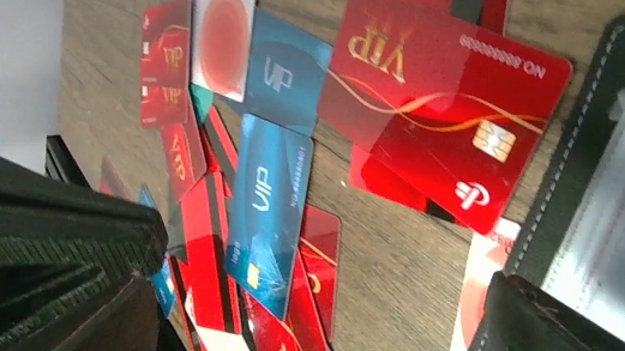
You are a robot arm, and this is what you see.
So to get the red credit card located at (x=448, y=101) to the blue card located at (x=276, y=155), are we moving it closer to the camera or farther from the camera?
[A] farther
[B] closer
A
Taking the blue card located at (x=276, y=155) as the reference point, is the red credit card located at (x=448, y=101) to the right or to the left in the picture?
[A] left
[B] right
B
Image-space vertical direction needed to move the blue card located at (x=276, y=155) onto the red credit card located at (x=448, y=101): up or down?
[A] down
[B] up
B
